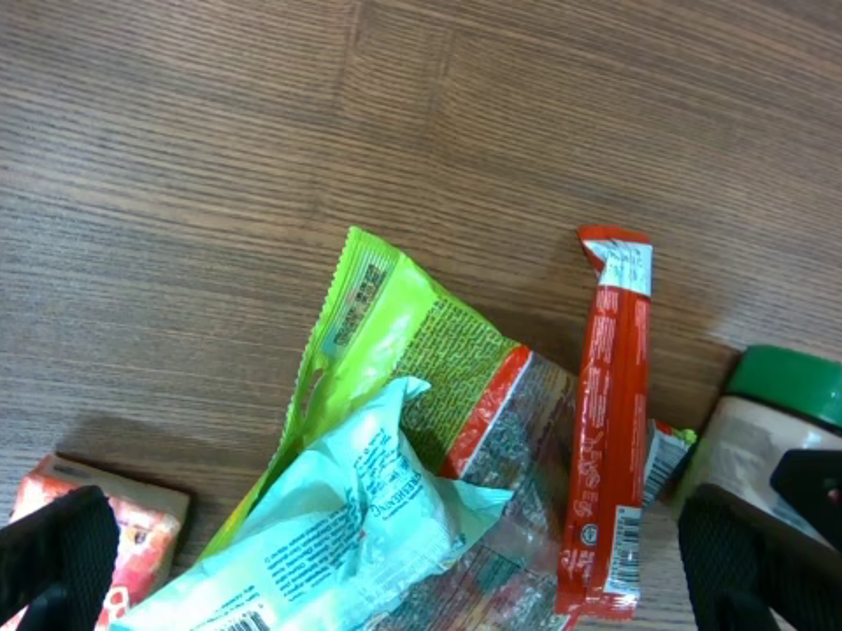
Question: Tool tip moves 0.2 m along its heading. Still short of the green lid afterwards? Write 1 for yes and 0 for no.
Answer: 0

Question: Tool tip moves 0.04 m along its heading. Still short of the barcode at (628,516) afterwards? Write 1 for yes and 0 for no.
Answer: 1

Question: Sideways, where's the green lid compared to the fingertips (metres)? A rough figure will do.
Answer: Right: 0.15 m.

Question: Relative to the TCP, is the barcode at (628,516) off to the right? Write 1 for yes and 0 for no.
Answer: 1

